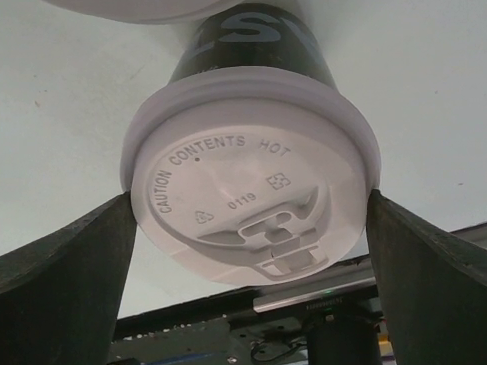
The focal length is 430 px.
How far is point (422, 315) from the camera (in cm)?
10.0
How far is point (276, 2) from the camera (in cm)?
20.0
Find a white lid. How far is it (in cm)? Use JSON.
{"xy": [255, 176], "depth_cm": 13.2}
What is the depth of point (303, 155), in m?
0.127
